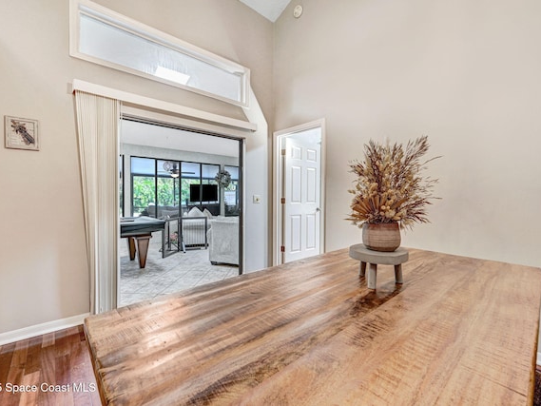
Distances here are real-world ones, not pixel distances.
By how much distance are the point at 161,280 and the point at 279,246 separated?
1.66 m

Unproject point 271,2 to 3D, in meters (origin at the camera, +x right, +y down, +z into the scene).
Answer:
(0.01, -2.66, 3.41)

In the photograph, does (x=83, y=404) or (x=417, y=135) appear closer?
(x=83, y=404)

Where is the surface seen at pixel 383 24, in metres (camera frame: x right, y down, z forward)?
(1.11, -1.76, 2.53)

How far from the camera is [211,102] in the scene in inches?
119

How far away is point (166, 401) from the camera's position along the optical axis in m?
0.44

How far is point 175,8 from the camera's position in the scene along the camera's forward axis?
2.73 metres

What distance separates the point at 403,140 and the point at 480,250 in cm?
110

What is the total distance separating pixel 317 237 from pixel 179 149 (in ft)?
18.0

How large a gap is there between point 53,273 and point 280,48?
12.0ft

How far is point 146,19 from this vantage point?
100 inches

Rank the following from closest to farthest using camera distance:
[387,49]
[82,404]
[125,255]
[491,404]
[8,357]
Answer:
[491,404], [82,404], [8,357], [387,49], [125,255]

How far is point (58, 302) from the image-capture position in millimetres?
2143

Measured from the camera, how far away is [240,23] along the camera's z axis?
130 inches

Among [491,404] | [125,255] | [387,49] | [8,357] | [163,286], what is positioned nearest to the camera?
[491,404]

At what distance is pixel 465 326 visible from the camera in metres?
0.73

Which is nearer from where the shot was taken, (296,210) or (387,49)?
(387,49)

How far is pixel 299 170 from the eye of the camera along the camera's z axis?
3.76 meters

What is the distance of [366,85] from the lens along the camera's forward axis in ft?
8.71

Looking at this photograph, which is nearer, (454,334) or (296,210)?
(454,334)

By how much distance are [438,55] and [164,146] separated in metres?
6.76

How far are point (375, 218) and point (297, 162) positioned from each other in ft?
8.88

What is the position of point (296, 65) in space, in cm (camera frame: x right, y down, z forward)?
(34, -181, 338)
